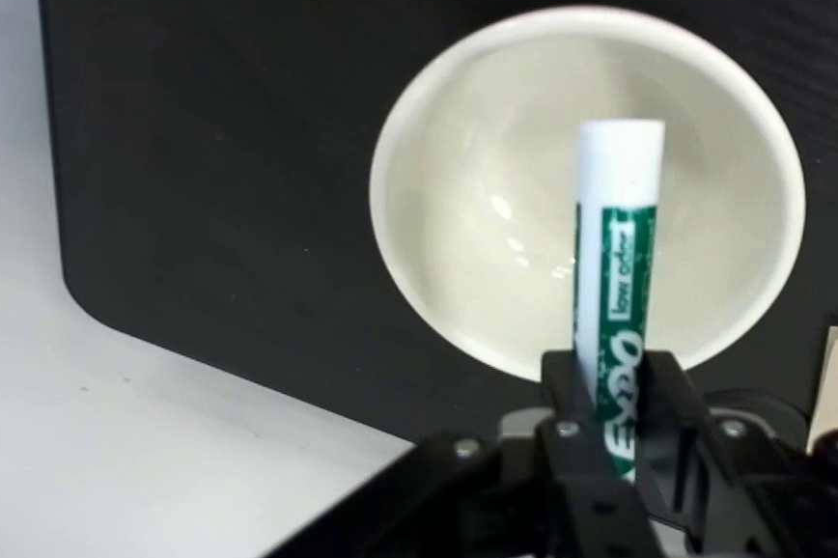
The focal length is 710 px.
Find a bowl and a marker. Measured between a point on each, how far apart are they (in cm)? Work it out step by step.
Bowl: at (453, 240), depth ≈ 24.1 cm
Marker: at (616, 279), depth ≈ 15.1 cm
Difference in the image plane ≈ 4.2 cm
Depth difference = 24.1 − 15.1 = 9.0 cm
Total distance = √(difference in the image plane² + depth difference²) = √(4.2² + 9.0²) = 9.9 cm
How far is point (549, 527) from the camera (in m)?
0.112
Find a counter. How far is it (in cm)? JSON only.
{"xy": [240, 212], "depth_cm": 30.6}
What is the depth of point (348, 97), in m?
0.264
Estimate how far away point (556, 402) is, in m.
0.147
